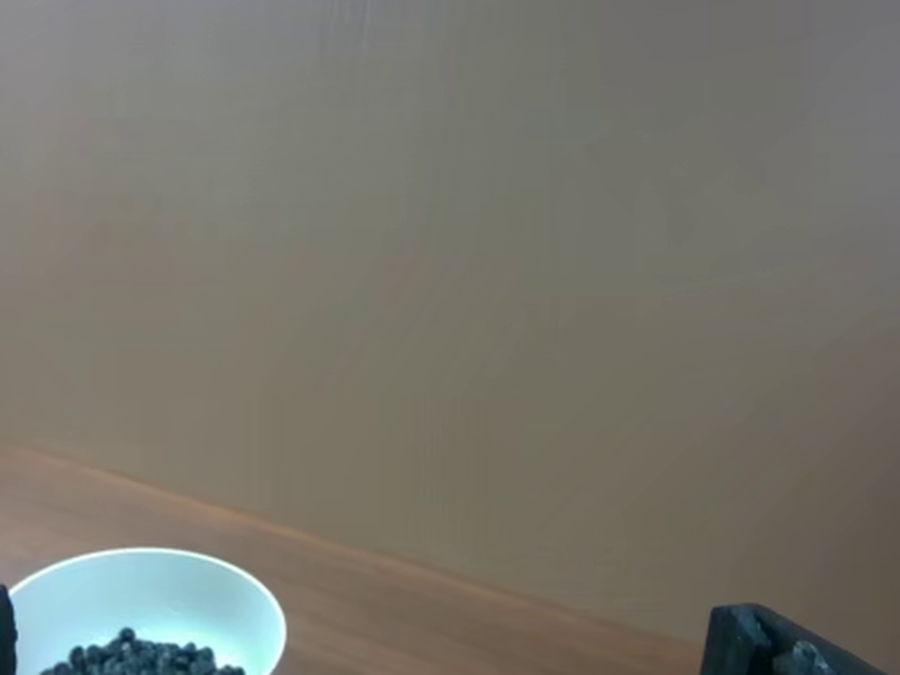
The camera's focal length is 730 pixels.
- Distance from the end of the fingers to the white bowl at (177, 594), please.
(A) 25.9 in
(B) 11.4 in
(C) 39.1 in
(D) 17.2 in
- (D) 17.2 in
